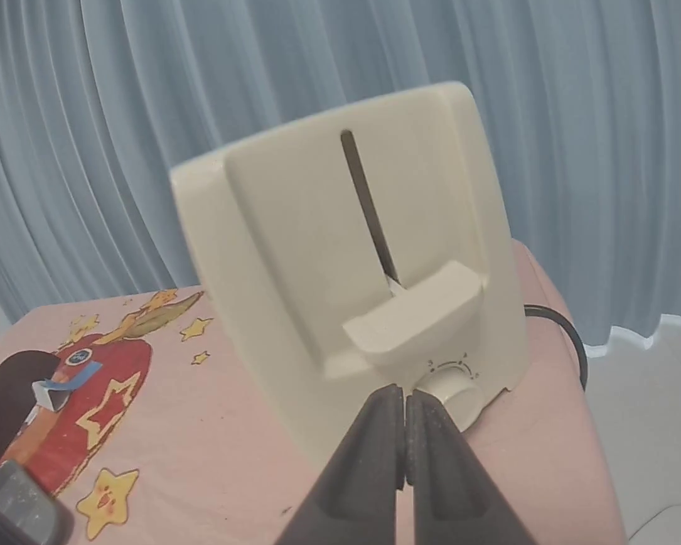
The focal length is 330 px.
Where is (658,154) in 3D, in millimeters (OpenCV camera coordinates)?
(826, -288, 559)

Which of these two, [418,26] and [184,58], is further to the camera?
[184,58]

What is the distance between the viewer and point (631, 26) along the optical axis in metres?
0.43

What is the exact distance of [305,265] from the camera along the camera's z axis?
106 mm

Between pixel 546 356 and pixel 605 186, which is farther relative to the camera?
pixel 605 186

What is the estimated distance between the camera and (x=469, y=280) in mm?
115

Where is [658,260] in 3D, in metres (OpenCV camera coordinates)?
(0.940, 0.001, 0.687)

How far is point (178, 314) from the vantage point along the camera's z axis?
16.02 inches

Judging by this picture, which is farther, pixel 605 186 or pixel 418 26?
pixel 605 186

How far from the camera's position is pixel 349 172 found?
10.3cm

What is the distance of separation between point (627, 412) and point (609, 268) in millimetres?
444

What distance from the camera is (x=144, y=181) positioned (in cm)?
100.2

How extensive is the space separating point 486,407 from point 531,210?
0.76 m

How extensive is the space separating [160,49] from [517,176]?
3.626 feet

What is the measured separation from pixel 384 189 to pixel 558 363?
0.15 m

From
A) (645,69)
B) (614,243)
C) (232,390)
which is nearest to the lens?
(232,390)

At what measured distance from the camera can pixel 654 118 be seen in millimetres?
517

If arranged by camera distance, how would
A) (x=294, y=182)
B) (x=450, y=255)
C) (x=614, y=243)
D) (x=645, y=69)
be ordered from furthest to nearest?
(x=614, y=243)
(x=645, y=69)
(x=450, y=255)
(x=294, y=182)

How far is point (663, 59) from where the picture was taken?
42.0 centimetres

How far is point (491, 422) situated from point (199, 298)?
0.39 metres

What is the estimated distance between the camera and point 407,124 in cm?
10.4

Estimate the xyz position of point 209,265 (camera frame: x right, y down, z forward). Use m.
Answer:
(-0.040, -0.002, 0.099)

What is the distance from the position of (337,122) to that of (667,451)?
3.622 ft
